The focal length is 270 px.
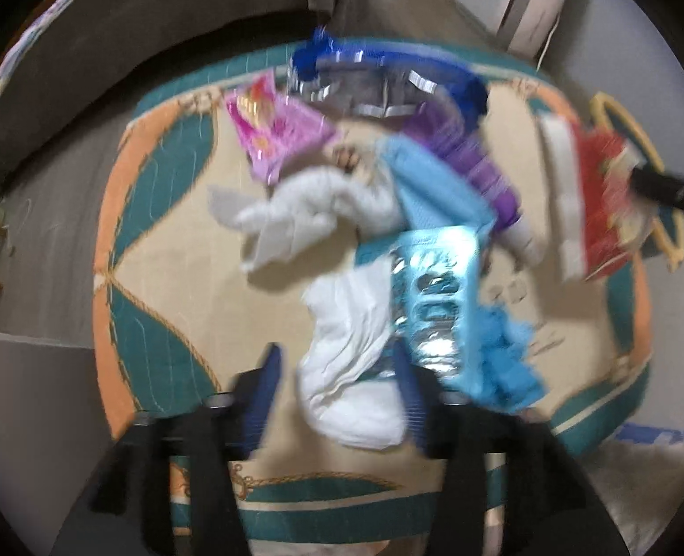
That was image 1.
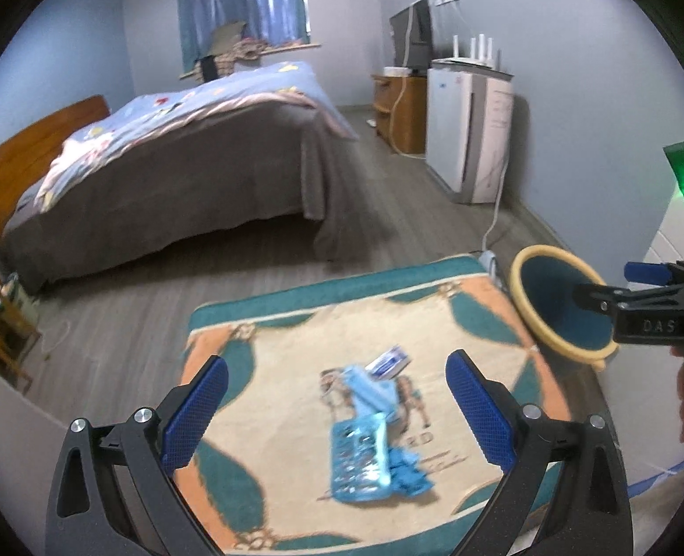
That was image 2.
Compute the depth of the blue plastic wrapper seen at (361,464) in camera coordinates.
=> 23.3 cm.
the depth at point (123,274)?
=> 89.1 cm.
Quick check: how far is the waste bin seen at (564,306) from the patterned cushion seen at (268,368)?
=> 61.5 cm.
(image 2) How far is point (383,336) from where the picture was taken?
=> 37.5 cm.
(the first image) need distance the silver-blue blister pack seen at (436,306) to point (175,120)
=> 25.2 cm.
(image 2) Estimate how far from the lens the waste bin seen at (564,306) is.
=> 46.0 cm.
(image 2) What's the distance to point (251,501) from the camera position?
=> 21.7 cm.
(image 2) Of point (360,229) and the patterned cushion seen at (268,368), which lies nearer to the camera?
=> The patterned cushion seen at (268,368).
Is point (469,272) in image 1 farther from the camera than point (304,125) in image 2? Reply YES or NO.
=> NO.
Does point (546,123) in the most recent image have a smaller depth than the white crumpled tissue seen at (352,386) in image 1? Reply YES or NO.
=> NO.
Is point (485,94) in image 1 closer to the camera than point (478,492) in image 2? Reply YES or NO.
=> YES.
